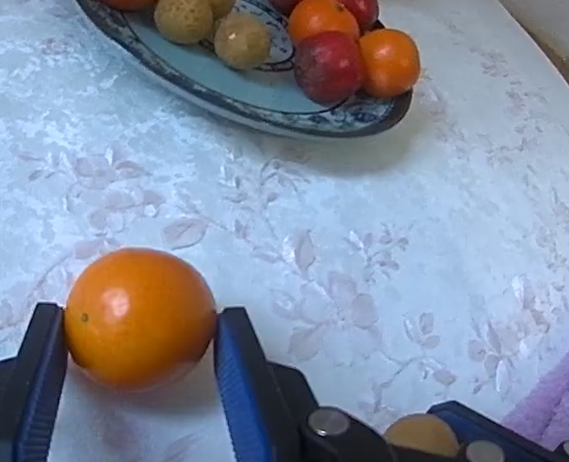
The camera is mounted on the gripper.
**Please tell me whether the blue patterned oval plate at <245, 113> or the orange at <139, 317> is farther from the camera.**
The blue patterned oval plate

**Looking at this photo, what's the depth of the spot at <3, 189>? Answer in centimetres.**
Roughly 14.0 cm

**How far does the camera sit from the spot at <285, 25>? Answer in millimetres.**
Roughly 264 mm

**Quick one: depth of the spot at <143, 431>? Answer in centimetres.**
Roughly 12.3 cm

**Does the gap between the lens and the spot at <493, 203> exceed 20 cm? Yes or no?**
Yes

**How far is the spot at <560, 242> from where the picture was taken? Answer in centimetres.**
Roughly 28.3 cm

